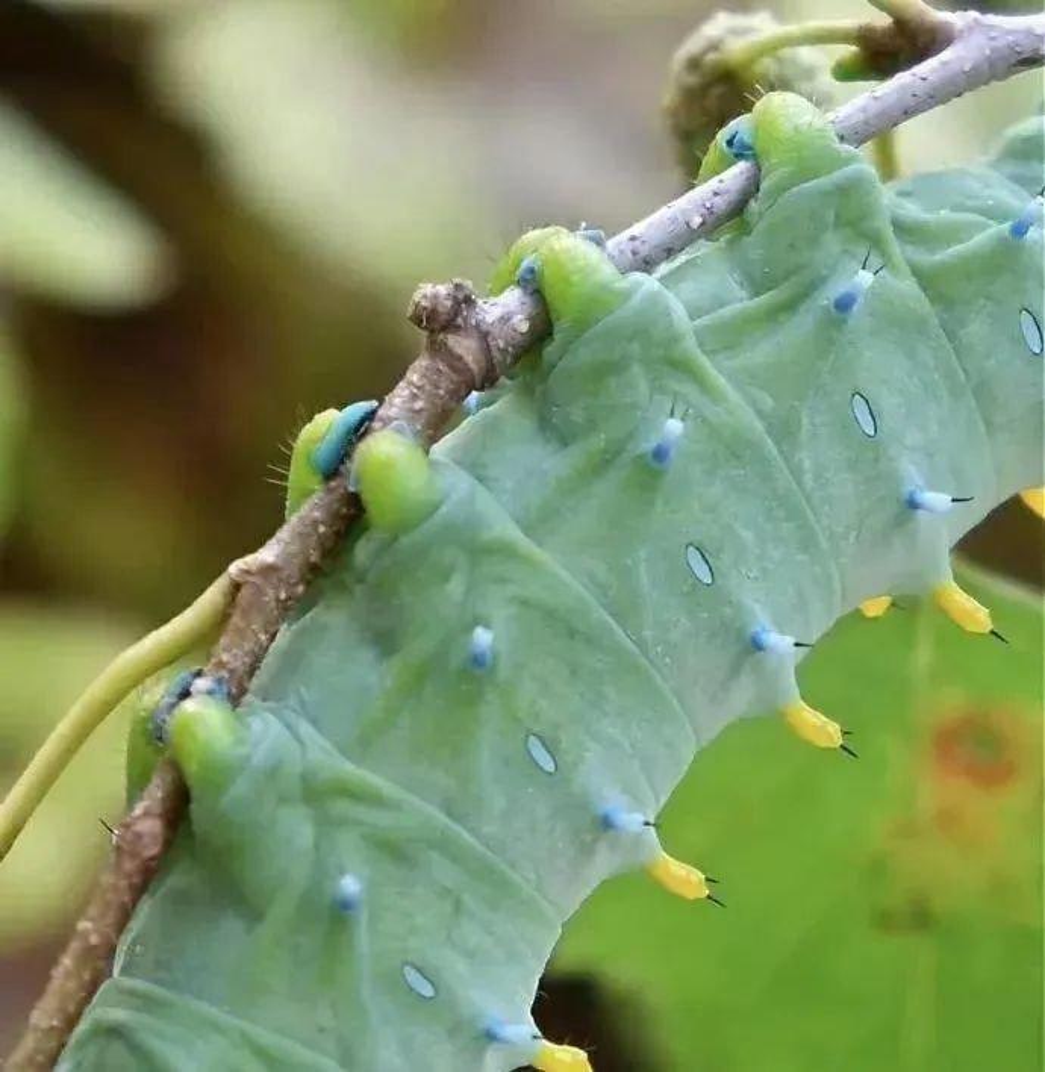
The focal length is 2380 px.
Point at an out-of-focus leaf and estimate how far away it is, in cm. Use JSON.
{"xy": [857, 869], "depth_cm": 14.7}
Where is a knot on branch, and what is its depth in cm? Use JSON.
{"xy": [441, 305], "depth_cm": 10.0}
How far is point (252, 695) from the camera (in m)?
0.101
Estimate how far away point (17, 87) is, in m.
0.198
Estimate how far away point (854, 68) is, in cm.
11.7
